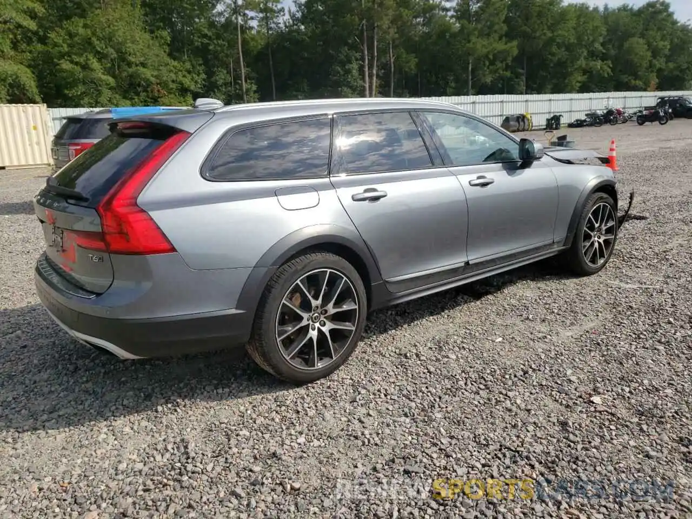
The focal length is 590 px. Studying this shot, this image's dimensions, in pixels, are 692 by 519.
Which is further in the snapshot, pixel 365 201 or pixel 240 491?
pixel 365 201

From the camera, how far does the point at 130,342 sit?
10.0 feet

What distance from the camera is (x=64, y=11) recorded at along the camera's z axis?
145 feet

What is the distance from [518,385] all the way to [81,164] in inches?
117

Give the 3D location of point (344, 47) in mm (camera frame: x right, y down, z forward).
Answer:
(-140, -21985, 60750)

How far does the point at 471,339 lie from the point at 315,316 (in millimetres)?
1249

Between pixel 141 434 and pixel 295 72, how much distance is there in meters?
66.2

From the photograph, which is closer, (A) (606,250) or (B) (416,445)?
(B) (416,445)

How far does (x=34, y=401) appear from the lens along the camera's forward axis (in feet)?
11.5

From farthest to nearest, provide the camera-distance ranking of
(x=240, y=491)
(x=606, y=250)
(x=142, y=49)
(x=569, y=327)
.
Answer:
(x=142, y=49), (x=606, y=250), (x=569, y=327), (x=240, y=491)

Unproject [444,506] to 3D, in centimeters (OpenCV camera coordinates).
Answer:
(42, 105, 250)

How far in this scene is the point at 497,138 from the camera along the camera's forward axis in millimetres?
4750

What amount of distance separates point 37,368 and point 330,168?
237 cm

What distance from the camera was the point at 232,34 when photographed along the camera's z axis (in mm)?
59250

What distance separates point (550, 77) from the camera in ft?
247

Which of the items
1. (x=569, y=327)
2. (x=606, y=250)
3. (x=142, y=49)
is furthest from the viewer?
(x=142, y=49)

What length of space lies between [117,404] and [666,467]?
291 cm

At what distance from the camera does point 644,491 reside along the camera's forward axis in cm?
254

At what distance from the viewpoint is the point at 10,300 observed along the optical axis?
17.3ft

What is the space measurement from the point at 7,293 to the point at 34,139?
635 inches

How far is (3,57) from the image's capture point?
34.9 m

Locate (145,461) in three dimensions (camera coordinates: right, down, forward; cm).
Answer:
(-99, 99, 289)
